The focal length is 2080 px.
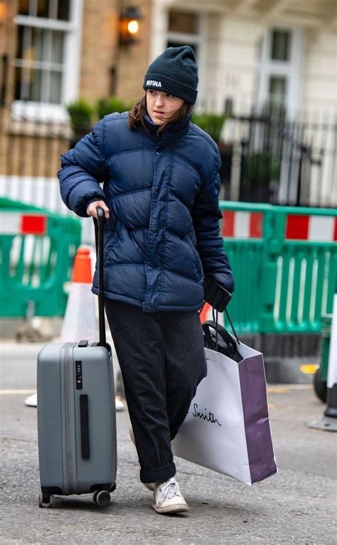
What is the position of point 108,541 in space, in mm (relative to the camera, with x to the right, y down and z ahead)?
(-213, 955, 7351)

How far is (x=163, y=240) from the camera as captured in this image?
7.81m

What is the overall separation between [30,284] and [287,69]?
16.7 metres

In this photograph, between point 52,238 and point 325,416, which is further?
point 52,238

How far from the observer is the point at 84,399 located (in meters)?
7.78

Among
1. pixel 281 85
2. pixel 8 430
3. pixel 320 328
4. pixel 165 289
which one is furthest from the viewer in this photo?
pixel 281 85

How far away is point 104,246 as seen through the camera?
26.0 feet

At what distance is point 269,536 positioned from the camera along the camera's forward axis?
309 inches

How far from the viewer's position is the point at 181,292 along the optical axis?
7.87 meters

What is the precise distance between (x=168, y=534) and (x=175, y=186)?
131 cm

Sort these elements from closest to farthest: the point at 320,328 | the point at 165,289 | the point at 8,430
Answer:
the point at 165,289 → the point at 8,430 → the point at 320,328

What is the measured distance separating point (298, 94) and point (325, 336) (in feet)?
71.6

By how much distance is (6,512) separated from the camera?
7.91 m

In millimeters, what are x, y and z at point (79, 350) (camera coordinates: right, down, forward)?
(-331, 294, 7780)

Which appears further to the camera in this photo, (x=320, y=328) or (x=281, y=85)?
(x=281, y=85)

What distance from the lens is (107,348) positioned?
26.0 feet

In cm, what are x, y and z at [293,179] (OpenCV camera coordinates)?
(181, -135, 3010)

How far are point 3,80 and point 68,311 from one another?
15492mm

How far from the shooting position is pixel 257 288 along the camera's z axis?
50.2 feet

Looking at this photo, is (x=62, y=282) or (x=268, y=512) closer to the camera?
(x=268, y=512)

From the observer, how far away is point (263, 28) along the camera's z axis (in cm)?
3286

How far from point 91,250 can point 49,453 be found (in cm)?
511

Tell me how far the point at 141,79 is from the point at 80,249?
58.7 feet
